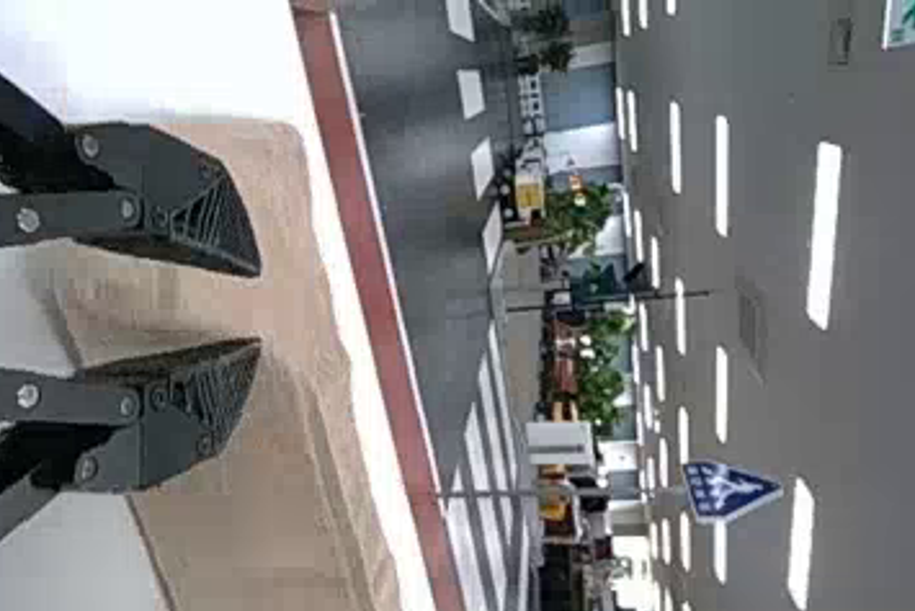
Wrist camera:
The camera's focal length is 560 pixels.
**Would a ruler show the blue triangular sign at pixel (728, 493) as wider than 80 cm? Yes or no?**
No

